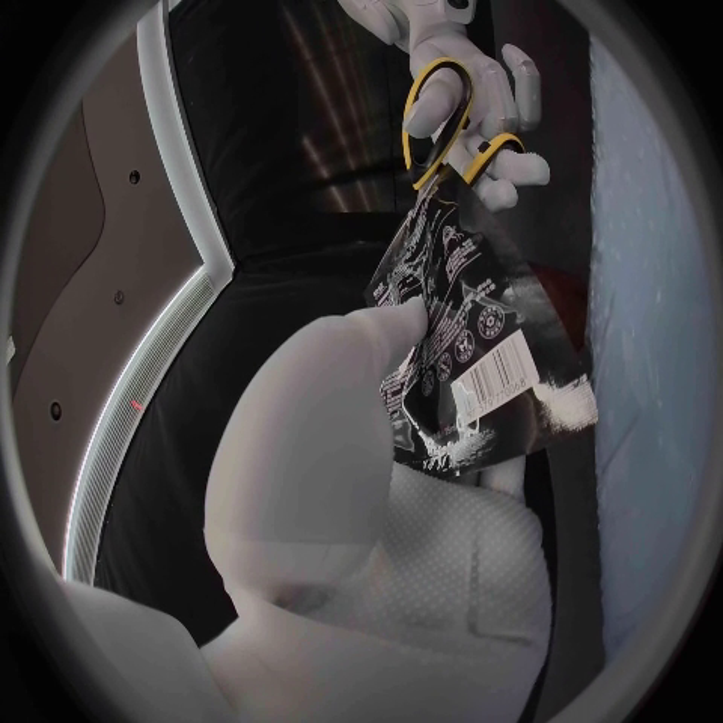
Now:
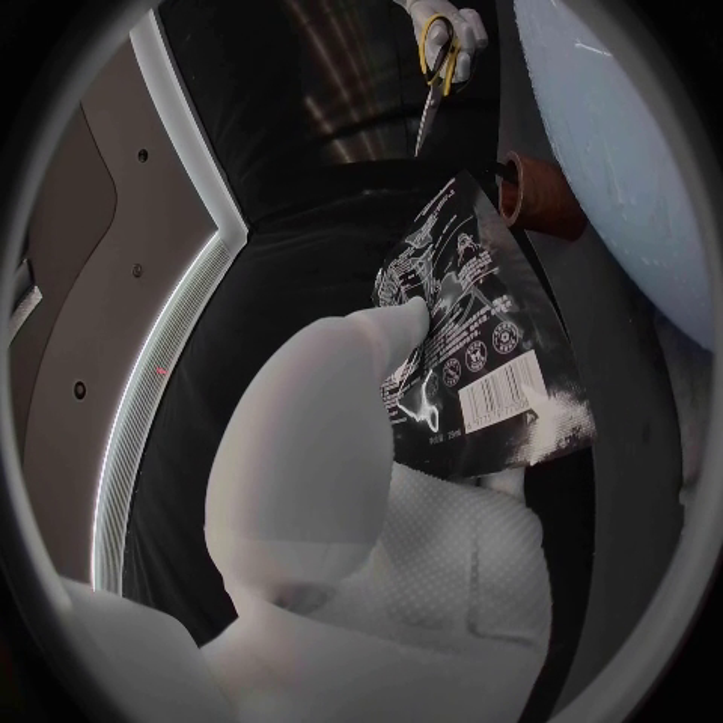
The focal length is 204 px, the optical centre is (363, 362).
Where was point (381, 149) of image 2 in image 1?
[375, 201]
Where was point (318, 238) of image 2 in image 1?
[304, 288]
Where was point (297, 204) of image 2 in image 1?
[285, 247]
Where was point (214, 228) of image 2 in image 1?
[200, 262]
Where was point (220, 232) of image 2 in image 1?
[206, 267]
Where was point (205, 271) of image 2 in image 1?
[188, 305]
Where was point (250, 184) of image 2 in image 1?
[240, 221]
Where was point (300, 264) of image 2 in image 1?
[283, 314]
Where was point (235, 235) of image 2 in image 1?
[221, 271]
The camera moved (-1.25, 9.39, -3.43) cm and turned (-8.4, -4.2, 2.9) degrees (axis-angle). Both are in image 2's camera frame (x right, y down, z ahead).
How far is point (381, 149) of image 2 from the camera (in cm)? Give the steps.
In image 1: (375, 201)
Lens distortion: too large to triangulate
Depth ≈ 80.6 cm
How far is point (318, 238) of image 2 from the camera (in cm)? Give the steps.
In image 1: (304, 288)
Lens distortion: too large to triangulate
Depth ≈ 102.9 cm
